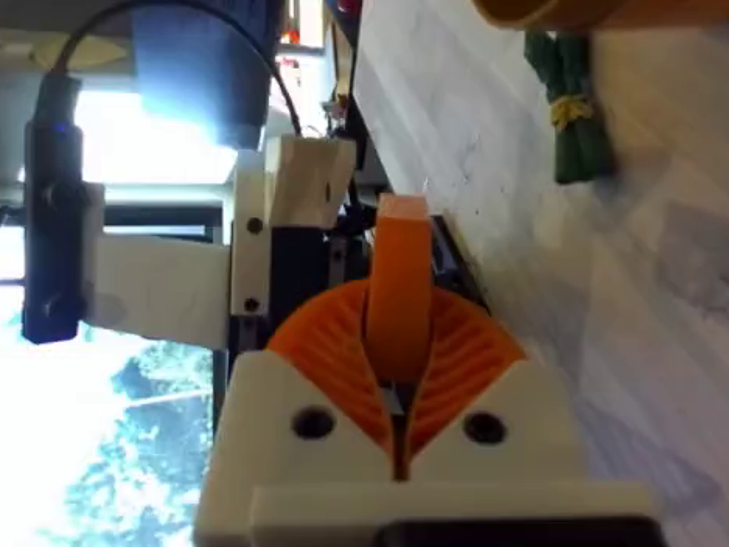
<question>how far between the spot at pixel (x=62, y=379) and the green vegetable seen at (x=569, y=103)
Answer in cm. Leave out the unit.</question>
<answer>318.8</answer>
<question>quick check: the green vegetable seen at (x=569, y=103) or the spot at pixel (x=90, y=407) closer to cam?</question>
<answer>green vegetable seen at (x=569, y=103)</answer>
<question>What's the distance between the spot at pixel (x=683, y=56) and the spot at pixel (x=148, y=50) in cm? Leave out the unit.</question>
<answer>172.2</answer>
<question>From where this photo was taken, how far away is the spot at pixel (x=148, y=50) in cm? Leave out the unit.</question>
<answer>167.9</answer>
<question>Is the spot at pixel (x=687, y=145) nearer the camera than the spot at pixel (x=279, y=263), or is it the reverse?</question>
<answer>spot at pixel (x=687, y=145)</answer>
<question>how much further back is the spot at pixel (x=62, y=379) compared to the spot at pixel (x=683, y=56)
Answer in cm. Leave out the unit.</question>
<answer>270.9</answer>
<question>Say how far the spot at pixel (x=98, y=97) is from the spot at pixel (x=687, y=145). Answer in cm. Leave out the unit.</question>
<answer>360.2</answer>
